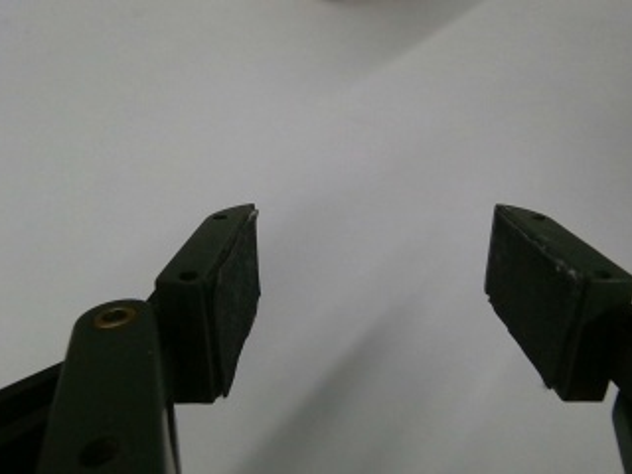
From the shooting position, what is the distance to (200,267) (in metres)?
0.077

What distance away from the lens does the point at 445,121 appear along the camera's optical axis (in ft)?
0.684

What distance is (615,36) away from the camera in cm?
25.4

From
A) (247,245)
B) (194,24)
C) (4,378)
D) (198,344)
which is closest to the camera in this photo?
(198,344)

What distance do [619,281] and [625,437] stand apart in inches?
1.02

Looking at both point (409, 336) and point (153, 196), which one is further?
point (153, 196)

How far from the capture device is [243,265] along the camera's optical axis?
0.307ft

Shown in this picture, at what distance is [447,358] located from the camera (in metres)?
0.148

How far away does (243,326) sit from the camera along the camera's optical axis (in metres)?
0.092

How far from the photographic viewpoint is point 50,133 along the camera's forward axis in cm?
19.3

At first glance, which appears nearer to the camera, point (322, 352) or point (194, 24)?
point (322, 352)

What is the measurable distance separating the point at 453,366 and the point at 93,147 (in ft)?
0.565

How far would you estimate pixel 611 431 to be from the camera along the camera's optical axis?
0.451ft

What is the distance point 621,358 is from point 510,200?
0.124 m

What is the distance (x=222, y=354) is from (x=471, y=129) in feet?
0.576

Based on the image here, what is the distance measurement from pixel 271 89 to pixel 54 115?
0.098 metres

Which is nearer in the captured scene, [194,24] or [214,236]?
[214,236]

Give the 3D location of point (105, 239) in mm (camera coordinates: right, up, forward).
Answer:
(-80, -1, 167)

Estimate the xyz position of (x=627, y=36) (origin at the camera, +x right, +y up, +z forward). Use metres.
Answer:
(0.196, 0.127, 0.255)

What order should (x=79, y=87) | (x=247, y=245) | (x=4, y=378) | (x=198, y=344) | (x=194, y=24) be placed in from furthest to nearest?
1. (x=194, y=24)
2. (x=79, y=87)
3. (x=4, y=378)
4. (x=247, y=245)
5. (x=198, y=344)

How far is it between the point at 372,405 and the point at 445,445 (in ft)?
0.086

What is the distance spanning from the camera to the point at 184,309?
0.073m

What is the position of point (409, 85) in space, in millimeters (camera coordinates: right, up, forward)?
(49, 79, 220)
